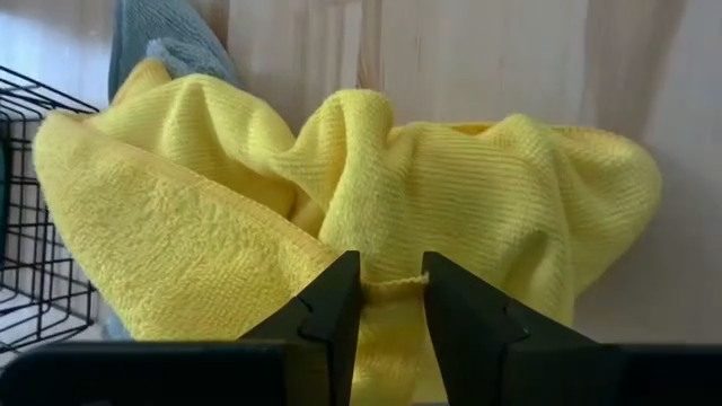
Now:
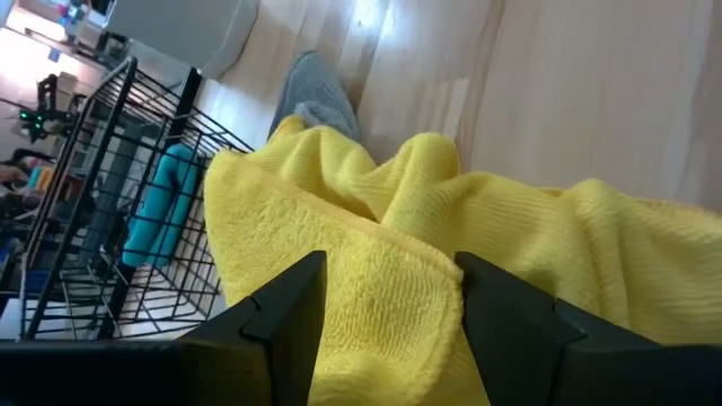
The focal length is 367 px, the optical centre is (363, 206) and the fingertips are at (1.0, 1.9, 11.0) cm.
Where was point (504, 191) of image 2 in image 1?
[450, 146]
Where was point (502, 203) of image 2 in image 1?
[454, 162]
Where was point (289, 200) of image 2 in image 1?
[186, 190]
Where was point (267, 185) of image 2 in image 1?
[148, 169]
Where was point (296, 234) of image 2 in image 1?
[207, 234]
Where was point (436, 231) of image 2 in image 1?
[400, 212]
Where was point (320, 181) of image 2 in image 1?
[220, 153]
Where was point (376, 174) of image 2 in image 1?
[302, 147]
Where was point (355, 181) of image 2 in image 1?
[279, 159]
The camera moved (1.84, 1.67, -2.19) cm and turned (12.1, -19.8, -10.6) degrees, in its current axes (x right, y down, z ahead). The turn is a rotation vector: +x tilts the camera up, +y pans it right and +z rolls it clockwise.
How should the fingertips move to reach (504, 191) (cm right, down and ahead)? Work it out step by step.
Same point in image 1: (450, 146)
Lens distortion: small
Without the rotation = (450, 146) rotated by (-12.1, 19.8, 10.6) degrees = (605, 254)
Shift in x = 605 - 504 = 101 px
Pixels from centre = 605 - 363 = 242 px
Depth = (focal length * move right - pixels from centre * move ahead) / shift = (367 * 1.84 - 242 * (-2.19)) / 101 = (675.28 - (-529.98)) / 101 = 1205.26 / 101 = 11.9 cm
Right of the camera = (x - centre x) * depth / focal length = (504 - 363) * 11.9 / 367 = 4.6 cm
Down from the camera = (y - centre y) * depth / focal length = (191 - 206) * 11.9 / 367 = -0.5 cm
Offset = (right, down, depth) - fingertips = (4.6, -0.5, 11.9) - (1.0, 1.9, 11.0) = (3.6, -2.4, 0.9) cm
Between the fingers? no
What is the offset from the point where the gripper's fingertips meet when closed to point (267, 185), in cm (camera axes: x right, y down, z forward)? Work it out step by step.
Same point in image 1: (148, 169)
Lens distortion: small
Without the rotation = (148, 169) rotated by (-12.1, 19.8, 10.6) degrees = (297, 224)
Shift in y = 224 - 185 = 39 px
Pixels from centre = 224 - 206 = 18 px
Depth = (focal length * move down - pixels from centre * move ahead) / shift = (367 * 1.67 - 18 * (-2.19)) / 39 = (612.89 - (-39.42)) / 39 = 652.31 / 39 = 16.7 cm
Right of the camera = (x - centre x) * depth / focal length = (267 - 363) * 16.7 / 367 = -4.4 cm
Down from the camera = (y - centre y) * depth / focal length = (185 - 206) * 16.7 / 367 = -1.0 cm
Offset = (right, down, depth) - fingertips = (-4.4, -1.0, 16.7) - (1.0, 1.9, 11.0) = (-5.4, -2.9, 5.7) cm
Between the fingers? no
